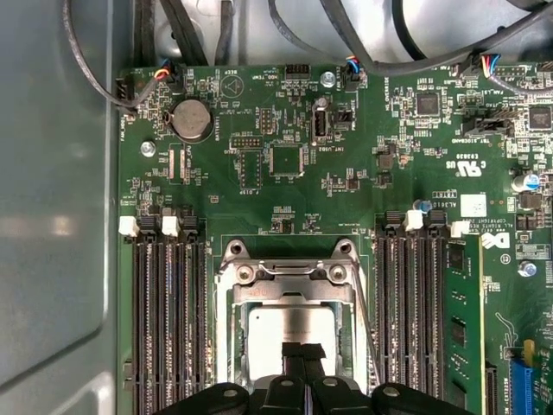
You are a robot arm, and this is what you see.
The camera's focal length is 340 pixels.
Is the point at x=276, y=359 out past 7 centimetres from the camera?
Yes.
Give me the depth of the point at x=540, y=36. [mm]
About 191 millimetres.
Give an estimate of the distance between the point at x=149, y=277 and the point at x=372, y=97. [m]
About 0.148 metres.
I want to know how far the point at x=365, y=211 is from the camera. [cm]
About 17.6 centimetres.
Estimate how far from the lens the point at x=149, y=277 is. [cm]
About 17.4 centimetres.
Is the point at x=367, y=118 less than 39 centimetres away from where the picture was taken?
Yes.
